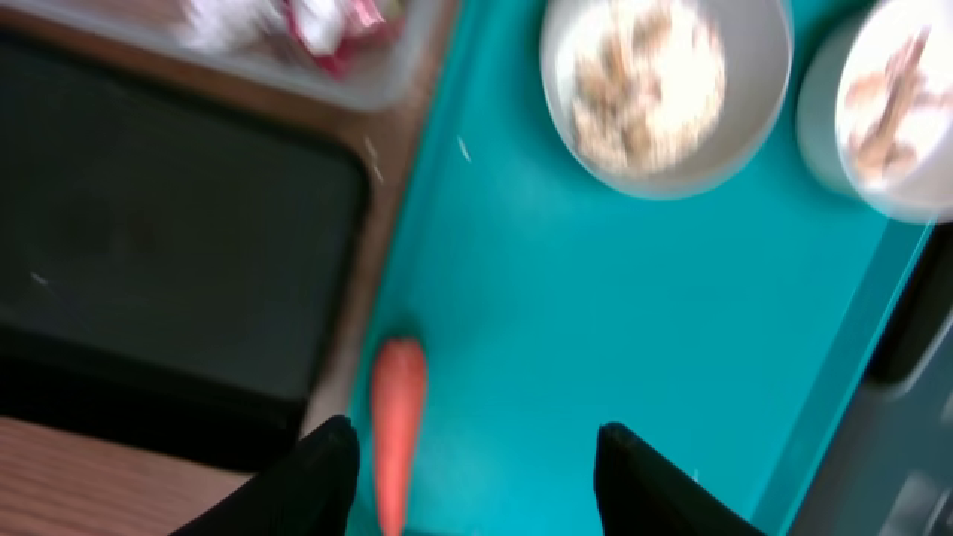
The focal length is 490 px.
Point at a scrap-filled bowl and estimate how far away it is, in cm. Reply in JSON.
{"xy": [663, 131], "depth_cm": 26.1}
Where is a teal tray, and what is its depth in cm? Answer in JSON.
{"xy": [679, 317], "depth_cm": 30.0}
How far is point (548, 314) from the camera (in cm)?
29.3
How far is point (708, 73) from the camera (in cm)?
25.7
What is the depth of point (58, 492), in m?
0.290
